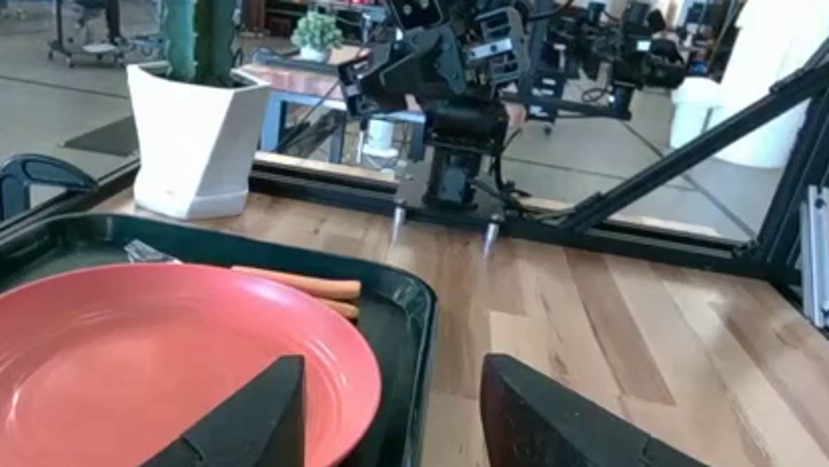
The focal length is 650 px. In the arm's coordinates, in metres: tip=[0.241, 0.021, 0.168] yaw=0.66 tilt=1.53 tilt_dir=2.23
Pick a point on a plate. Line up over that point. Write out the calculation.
Plate: pixel (131, 379)
Going straight down, the gripper lands: below the picture
Gap right in the picture ≈ -0.125 m
Gap up in the picture ≈ 0.254 m
Picture right, in the arm's axes = (cos(yaw), sin(yaw)) = (cos(0.66), sin(0.66)) = (0.790, 0.613)
Picture up, in the arm's axes = (-sin(yaw), cos(yaw)) = (-0.613, 0.790)
Move = gap right × picture right + gap up × picture up = -0.125 × (0.790, 0.613) + 0.254 × (-0.613, 0.790) = (-0.254, 0.124) m
New position = tip + move = (0.241, 0.021) + (-0.254, 0.124) = (-0.013, 0.145) m
Distance to move = √((-0.254)² + 0.124²) = 0.283 m
Lined up to begin with (within 0.02 m)? 0.283 ≥ 0.02, so no
